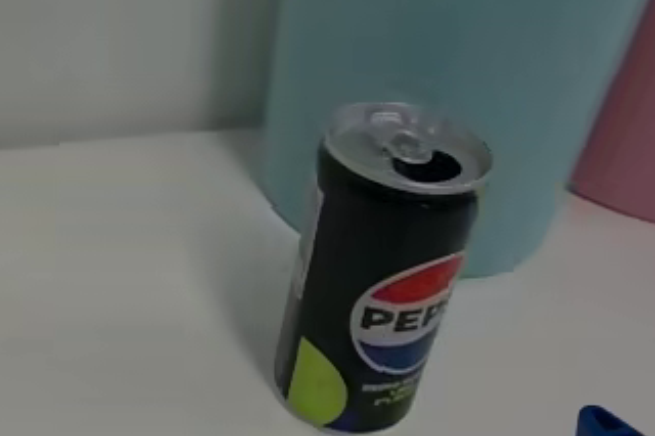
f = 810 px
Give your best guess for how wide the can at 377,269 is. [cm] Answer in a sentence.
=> The can at 377,269 is approximately 4.8 cm in width.
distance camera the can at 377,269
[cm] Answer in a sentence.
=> Measured from the camera, the can at 377,269 is 23.0 cm away.
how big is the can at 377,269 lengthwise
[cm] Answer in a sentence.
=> The longest side of the can at 377,269 is approximately 10.9 cm.
